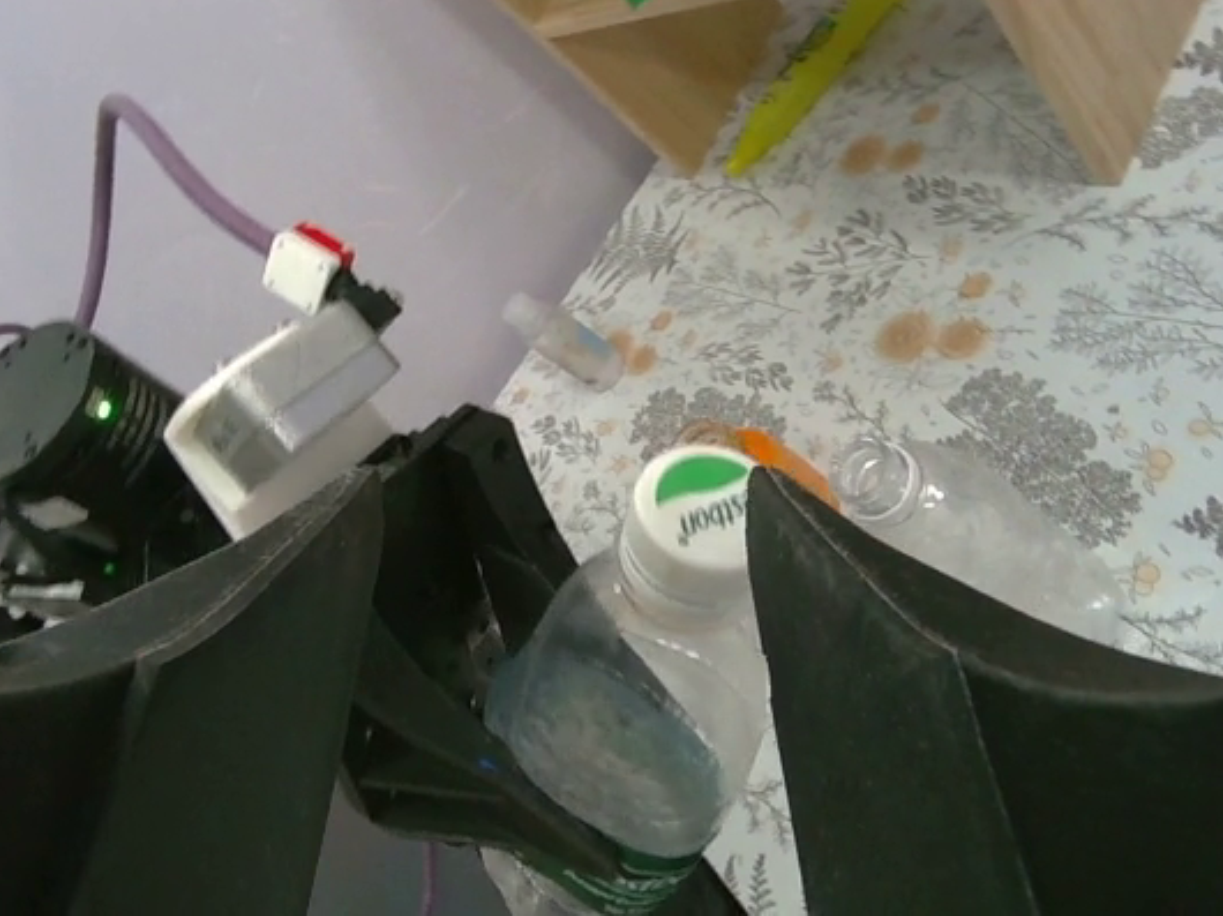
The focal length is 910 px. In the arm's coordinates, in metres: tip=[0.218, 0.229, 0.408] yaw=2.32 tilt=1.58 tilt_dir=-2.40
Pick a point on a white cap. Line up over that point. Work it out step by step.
White cap: pixel (686, 564)
Going straight down, the gripper lands at: (1217, 880)
Error right in the image ≈ -0.010 m
Error up in the image ≈ 0.009 m
Image right, in the arm's axes = (cos(yaw), sin(yaw)) = (cos(2.32), sin(2.32)) = (-0.681, 0.732)
Image up, in the arm's axes = (-sin(yaw), cos(yaw)) = (-0.732, -0.681)
Move = error right × image right + error up × image up = -0.010 × (-0.681, 0.732) + 0.009 × (-0.732, -0.681) = (0.000, -0.013) m
Target = tip + move = (0.218, 0.229) + (0.000, -0.013) = (0.218, 0.216) m
Distance to move = √(0.000² + (-0.013)²) = 0.013 m
Lined up to begin with (within 0.02 m)? 0.013 < 0.02, so yes
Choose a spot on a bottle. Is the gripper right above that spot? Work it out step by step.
Bottle: pixel (628, 707)
Going straight down, the gripper lands at: (1217, 880)
Error right in the image ≈ -0.055 m
Error up in the image ≈ 0.001 m
Image right, in the arm's axes = (cos(yaw), sin(yaw)) = (cos(2.32), sin(2.32)) = (-0.681, 0.732)
Image up, in the arm's axes = (-sin(yaw), cos(yaw)) = (-0.732, -0.681)
Move = error right × image right + error up × image up = -0.055 × (-0.681, 0.732) + 0.001 × (-0.732, -0.681) = (0.037, -0.041) m
Target = tip + move = (0.218, 0.229) + (0.037, -0.041) = (0.255, 0.188) m
Distance to move = √(0.037² + (-0.041)²) = 0.055 m
Lined up (within 0.02 m)? 0.055 ≥ 0.02, so no
